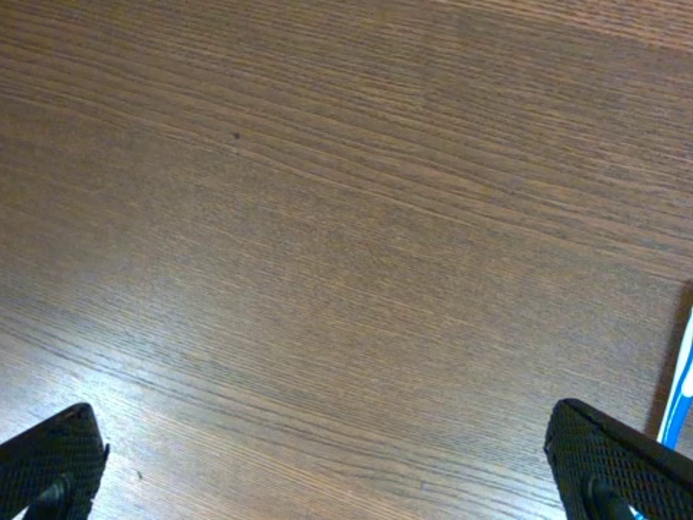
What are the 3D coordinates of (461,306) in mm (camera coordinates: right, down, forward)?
(63, 26, 263)

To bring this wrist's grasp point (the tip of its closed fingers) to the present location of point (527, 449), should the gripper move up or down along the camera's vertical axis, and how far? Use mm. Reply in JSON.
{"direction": "down", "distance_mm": 74}

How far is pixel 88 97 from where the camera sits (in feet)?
0.936

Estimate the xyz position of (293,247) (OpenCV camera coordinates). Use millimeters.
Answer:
(-31, -7, 275)

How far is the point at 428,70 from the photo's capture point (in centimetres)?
24.8

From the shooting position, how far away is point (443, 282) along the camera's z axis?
10.33 inches

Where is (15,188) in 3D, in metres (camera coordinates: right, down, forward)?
(-0.223, -0.048, 0.305)

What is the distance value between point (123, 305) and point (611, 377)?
11.58 inches

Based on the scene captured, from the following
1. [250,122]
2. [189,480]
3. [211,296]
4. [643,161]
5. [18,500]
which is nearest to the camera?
[18,500]

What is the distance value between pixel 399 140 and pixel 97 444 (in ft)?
0.682

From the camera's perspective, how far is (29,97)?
11.53 inches

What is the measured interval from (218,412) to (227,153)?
0.164 m

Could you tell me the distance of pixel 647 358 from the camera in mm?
249

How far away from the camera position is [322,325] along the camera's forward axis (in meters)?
0.279

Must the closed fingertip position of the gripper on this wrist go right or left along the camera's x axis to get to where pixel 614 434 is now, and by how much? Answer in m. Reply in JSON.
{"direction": "right", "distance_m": 0.048}

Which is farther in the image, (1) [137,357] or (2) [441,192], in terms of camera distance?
(1) [137,357]

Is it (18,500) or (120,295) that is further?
(120,295)

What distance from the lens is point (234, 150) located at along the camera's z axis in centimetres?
27.3

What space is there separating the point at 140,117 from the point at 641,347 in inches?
12.25

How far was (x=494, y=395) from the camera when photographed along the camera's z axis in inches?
10.49

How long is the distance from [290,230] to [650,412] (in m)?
0.219

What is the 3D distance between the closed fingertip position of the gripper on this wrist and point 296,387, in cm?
20.0

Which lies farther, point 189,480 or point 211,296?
point 189,480

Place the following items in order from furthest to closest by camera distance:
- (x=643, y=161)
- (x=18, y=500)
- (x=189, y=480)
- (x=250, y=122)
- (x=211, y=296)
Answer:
1. (x=189, y=480)
2. (x=211, y=296)
3. (x=250, y=122)
4. (x=643, y=161)
5. (x=18, y=500)

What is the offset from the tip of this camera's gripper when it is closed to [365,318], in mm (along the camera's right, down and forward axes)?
(15, 0, 179)

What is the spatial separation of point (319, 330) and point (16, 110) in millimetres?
244

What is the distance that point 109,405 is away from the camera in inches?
12.46
